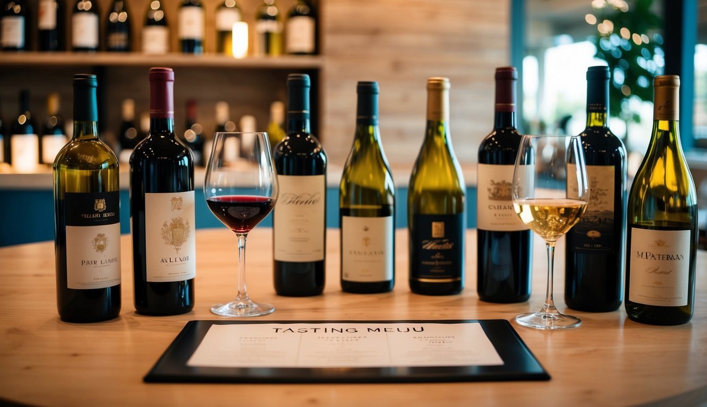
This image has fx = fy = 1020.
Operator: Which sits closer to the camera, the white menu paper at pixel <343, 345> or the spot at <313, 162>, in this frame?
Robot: The white menu paper at pixel <343, 345>.
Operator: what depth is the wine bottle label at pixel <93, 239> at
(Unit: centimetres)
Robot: Around 119.3 centimetres.
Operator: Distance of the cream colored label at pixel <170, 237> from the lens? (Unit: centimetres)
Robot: Around 122.3 centimetres.
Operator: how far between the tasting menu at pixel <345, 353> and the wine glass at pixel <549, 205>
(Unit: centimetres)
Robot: Around 30.0 centimetres.
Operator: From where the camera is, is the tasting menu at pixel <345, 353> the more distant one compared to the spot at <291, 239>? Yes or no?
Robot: No.
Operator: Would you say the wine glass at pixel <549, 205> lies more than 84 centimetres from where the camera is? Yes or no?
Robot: Yes.
